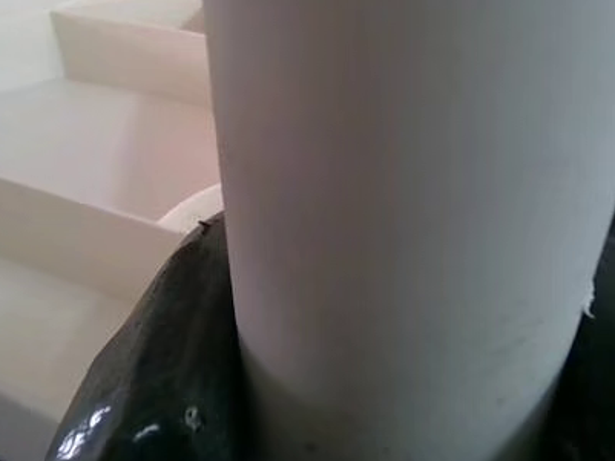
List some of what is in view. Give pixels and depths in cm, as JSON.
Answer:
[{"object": "table leg", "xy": [451, 115], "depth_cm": 4.8}]

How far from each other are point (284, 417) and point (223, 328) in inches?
0.43

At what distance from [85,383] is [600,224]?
0.053 metres

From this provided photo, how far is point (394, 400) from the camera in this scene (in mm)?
58

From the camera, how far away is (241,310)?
0.209 ft

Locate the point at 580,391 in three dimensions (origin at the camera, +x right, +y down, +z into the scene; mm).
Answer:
(28, 16, 64)

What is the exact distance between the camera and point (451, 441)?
61 millimetres

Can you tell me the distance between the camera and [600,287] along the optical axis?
6.4 centimetres

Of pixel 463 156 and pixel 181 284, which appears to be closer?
pixel 463 156

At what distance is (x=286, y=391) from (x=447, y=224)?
0.079 feet

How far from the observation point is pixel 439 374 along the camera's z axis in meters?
0.057

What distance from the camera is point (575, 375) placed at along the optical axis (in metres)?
0.064

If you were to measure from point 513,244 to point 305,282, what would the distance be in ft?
0.060

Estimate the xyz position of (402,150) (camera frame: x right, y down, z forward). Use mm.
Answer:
(8, -6, 49)

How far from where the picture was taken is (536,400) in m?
0.063

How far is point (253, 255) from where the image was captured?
0.059 meters
